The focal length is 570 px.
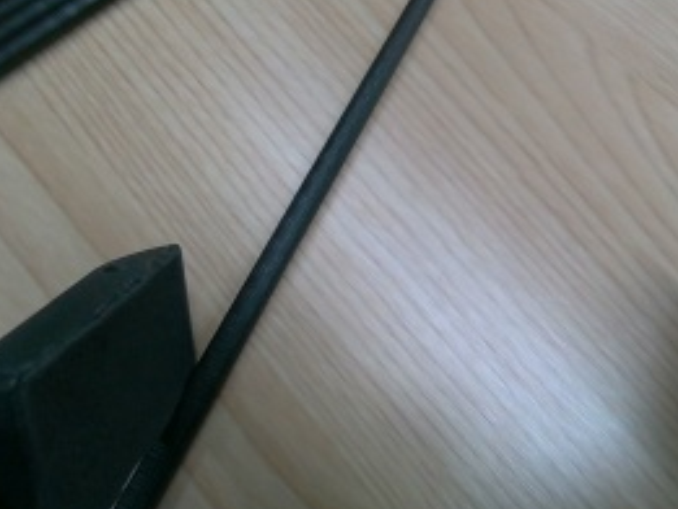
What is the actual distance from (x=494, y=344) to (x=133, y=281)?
0.058 meters

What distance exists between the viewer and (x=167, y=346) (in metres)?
0.081

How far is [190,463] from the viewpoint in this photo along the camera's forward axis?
0.095m

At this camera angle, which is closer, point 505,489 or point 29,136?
point 505,489

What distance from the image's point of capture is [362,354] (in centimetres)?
9.8

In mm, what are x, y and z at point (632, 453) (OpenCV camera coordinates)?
(48, 33, 89)

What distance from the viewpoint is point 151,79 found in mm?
121

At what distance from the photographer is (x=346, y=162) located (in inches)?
4.36

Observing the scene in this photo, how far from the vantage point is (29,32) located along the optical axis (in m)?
0.122

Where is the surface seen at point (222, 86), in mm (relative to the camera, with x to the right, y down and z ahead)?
(-24, -35, 119)

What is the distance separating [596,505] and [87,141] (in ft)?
0.372

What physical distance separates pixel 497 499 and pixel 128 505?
57 millimetres

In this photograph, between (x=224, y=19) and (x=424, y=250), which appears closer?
(x=424, y=250)

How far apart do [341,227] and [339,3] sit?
0.176 ft

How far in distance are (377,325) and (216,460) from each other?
1.32 inches

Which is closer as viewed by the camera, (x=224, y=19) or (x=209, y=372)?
(x=209, y=372)

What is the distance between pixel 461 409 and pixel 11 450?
0.063 m

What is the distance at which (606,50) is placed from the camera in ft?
0.378

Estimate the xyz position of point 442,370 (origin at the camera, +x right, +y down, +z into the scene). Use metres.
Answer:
(0.018, 0.020, 0.096)

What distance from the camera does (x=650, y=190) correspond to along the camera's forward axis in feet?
0.340

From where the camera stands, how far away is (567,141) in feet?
0.356
